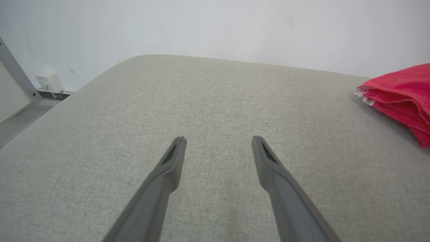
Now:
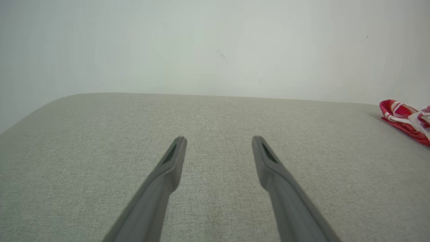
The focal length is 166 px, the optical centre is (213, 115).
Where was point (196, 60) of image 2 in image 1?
[260, 26]
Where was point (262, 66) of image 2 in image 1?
[336, 37]
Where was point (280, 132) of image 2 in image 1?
[362, 107]
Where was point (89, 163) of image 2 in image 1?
[169, 110]
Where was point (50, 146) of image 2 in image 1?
[134, 93]
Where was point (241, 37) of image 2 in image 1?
[317, 0]
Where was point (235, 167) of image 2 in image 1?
[312, 134]
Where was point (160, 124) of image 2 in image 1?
[229, 85]
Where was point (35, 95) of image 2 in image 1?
[110, 56]
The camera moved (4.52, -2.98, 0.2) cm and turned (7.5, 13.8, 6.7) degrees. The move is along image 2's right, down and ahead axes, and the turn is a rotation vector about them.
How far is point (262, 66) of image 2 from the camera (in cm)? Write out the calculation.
Same point in image 1: (336, 37)
Lens distortion: too large to triangulate
Depth ≈ 59.3 cm
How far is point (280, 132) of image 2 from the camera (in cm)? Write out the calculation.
Same point in image 1: (362, 107)
Lens distortion: too large to triangulate
Depth ≈ 29.1 cm
